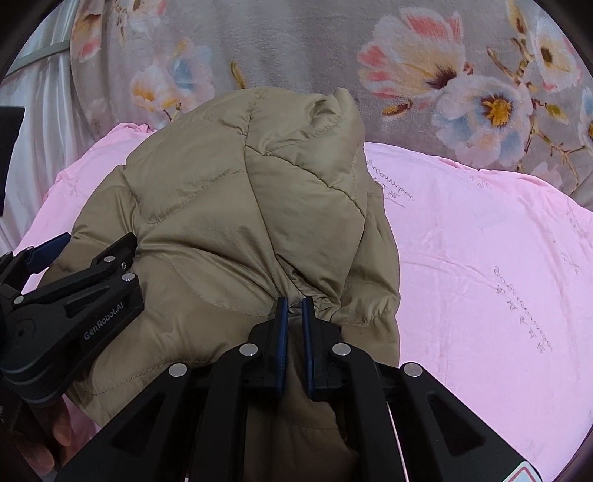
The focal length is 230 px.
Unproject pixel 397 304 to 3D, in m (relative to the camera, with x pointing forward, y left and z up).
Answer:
(0.109, -0.052, -0.029)

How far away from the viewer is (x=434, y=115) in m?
0.292

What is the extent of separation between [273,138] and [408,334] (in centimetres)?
16.2

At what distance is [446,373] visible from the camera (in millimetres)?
116

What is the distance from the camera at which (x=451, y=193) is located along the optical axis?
0.246 meters

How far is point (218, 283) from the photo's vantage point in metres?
0.110

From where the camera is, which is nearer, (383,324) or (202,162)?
(383,324)

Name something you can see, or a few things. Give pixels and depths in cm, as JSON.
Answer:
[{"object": "grey floral blanket", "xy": [426, 74], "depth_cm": 23.8}, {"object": "jacket", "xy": [230, 193], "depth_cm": 12.2}]

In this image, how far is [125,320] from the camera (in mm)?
85

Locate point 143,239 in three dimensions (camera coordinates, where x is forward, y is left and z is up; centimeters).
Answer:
(12.5, 10.0, 0.6)

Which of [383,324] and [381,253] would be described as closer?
[383,324]

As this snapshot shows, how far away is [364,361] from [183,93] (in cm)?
53.8

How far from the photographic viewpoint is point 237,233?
116 millimetres

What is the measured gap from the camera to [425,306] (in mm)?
155

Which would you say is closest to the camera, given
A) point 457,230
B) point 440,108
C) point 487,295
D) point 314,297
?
point 314,297

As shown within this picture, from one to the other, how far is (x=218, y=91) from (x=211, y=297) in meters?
0.421

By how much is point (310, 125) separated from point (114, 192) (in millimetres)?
164

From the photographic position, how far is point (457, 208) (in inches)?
8.89
